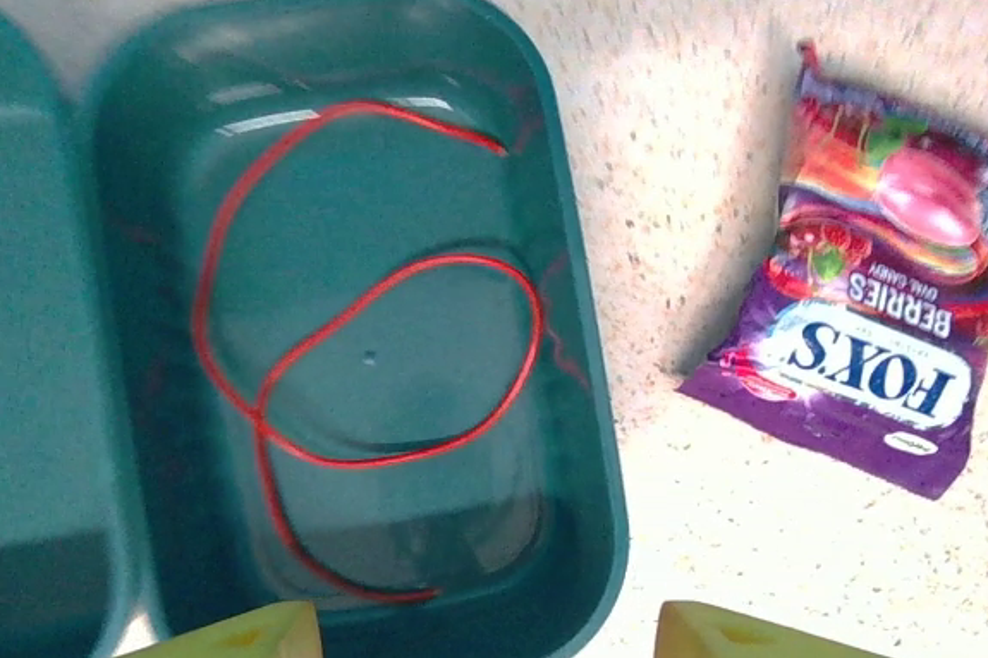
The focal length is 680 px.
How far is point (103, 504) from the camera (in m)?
0.275
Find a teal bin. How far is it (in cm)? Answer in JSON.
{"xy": [292, 152], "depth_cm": 28.6}
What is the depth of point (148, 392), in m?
0.237
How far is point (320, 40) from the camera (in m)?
0.247
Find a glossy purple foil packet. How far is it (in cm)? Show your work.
Position in the image: (854, 354)
Opposite edges: (815, 448), (933, 113)
Size in pixels = √((933 - 815)² + (448 - 113)²) = 355 px
True size ≈ 15.0 cm
Depth = focal length × true size / size in pixels = 680 × 15.0 / 355 = 28.7 cm
